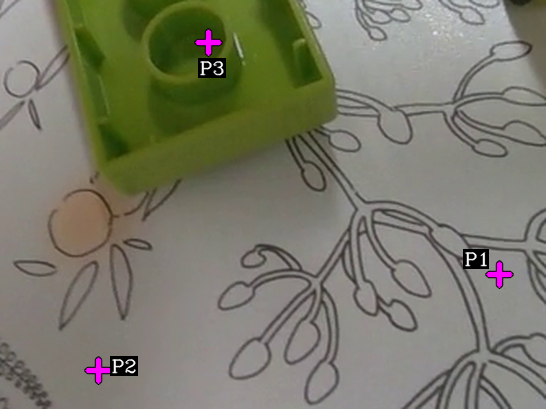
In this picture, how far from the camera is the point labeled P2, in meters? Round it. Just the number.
0.09

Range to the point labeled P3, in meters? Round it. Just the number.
0.09

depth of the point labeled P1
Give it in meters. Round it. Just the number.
0.08

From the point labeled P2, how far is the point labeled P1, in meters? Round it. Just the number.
0.05

